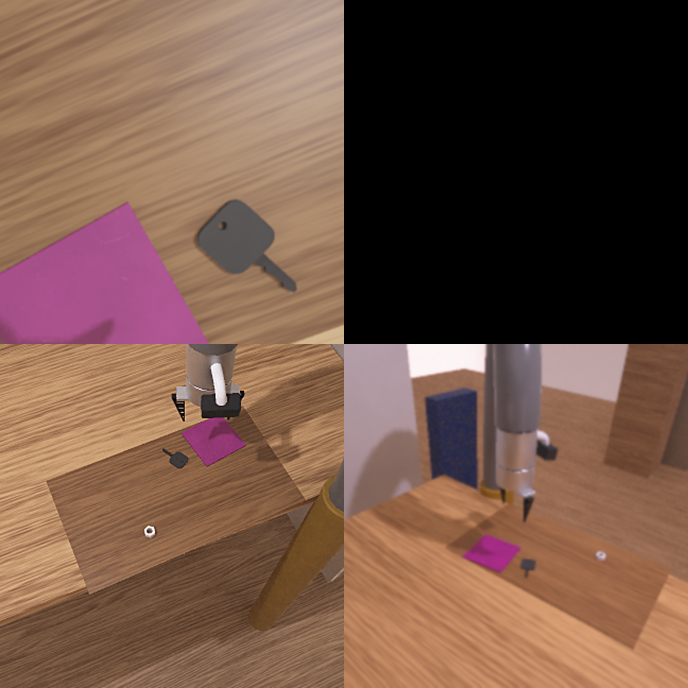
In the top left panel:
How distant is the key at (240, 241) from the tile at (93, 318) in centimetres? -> approx 8 cm
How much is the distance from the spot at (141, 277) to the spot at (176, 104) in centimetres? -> Straight line: 8 cm.
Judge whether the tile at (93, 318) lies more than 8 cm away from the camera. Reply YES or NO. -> YES.
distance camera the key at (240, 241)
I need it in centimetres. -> 20 cm.
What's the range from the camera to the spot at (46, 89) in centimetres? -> Approximately 18 cm.
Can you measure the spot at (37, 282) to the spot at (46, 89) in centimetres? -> Around 9 cm.
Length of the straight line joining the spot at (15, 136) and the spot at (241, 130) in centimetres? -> roughly 10 cm
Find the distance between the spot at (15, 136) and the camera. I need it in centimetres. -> Approximately 18 cm.
